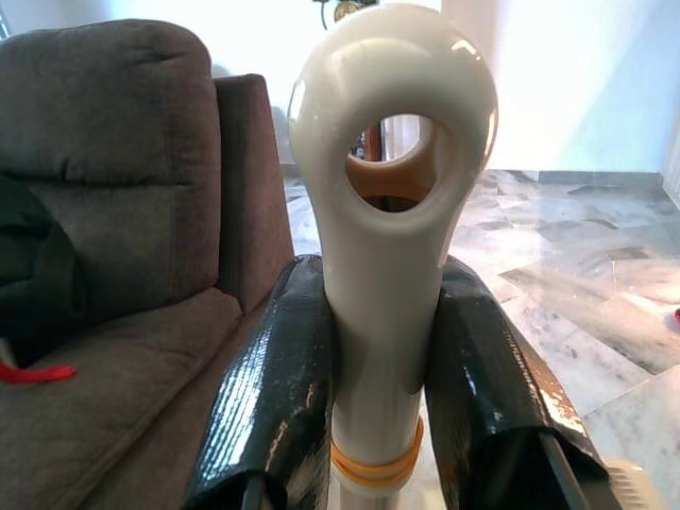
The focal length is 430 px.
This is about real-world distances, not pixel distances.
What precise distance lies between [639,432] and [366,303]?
1.155 m

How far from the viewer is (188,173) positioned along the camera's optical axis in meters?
0.615

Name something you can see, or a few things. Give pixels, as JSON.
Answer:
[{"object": "broom handle", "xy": [390, 214]}]

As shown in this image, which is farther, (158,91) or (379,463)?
(158,91)

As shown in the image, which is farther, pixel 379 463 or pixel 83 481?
pixel 83 481

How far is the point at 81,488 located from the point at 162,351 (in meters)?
0.169

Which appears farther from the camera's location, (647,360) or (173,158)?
(647,360)

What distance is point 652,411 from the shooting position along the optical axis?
0.991 metres

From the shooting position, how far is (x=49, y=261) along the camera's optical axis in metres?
0.508

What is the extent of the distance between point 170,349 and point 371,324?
55.8 centimetres

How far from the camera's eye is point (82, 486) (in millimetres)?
432

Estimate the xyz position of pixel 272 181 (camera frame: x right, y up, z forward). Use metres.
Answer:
(-0.128, 0.131, 0.793)

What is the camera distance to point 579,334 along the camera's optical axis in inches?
49.37

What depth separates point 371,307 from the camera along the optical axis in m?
0.069

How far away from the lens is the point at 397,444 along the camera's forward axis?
0.319 ft

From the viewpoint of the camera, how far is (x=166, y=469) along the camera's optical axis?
1.749 feet

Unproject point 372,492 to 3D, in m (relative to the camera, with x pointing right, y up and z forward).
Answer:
(0.007, -0.056, 0.100)

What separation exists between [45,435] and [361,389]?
19.60 inches
